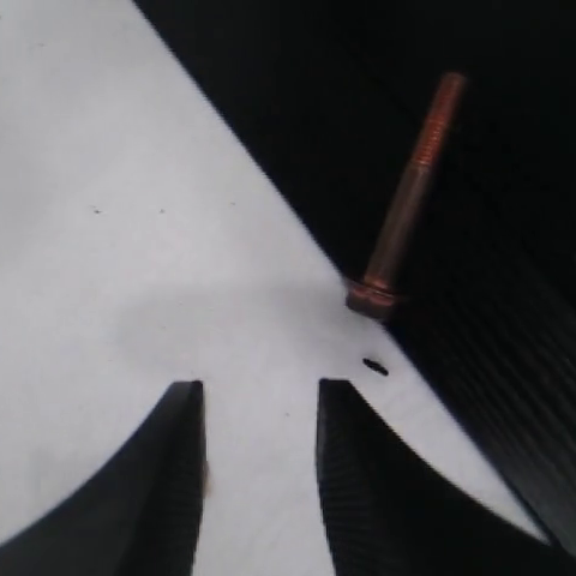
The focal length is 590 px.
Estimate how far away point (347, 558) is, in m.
0.091
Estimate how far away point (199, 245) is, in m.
0.229
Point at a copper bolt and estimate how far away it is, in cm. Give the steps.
Pixel: (409, 204)
Edge pixels: (364, 315), (440, 80)
Span in pixels = √((440 - 364)² + (315 - 80)²) = 247 px
True span ≈ 8.2 cm
Distance = focal length · true span / span in pixels = 590 · 8.2 / 247 = 19.6 cm
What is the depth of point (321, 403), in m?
0.105
